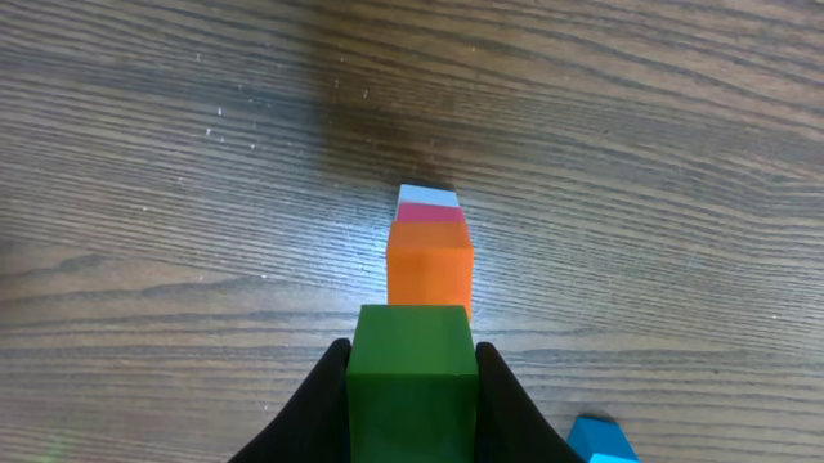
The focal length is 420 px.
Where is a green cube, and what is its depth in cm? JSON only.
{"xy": [412, 367], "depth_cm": 8.6}
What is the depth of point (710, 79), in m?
0.179
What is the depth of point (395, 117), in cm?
18.7
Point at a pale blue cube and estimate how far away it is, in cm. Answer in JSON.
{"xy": [428, 194], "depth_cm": 18.3}
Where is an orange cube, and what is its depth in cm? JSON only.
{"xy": [431, 273], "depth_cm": 12.7}
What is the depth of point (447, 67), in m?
0.180
